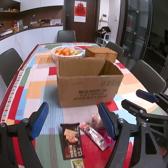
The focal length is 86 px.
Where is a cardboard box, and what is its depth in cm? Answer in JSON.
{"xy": [88, 82], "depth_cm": 26.0}
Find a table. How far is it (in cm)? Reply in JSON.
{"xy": [35, 87], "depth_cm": 42.0}
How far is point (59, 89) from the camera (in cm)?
26.3
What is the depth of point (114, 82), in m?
0.273
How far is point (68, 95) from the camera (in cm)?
28.5
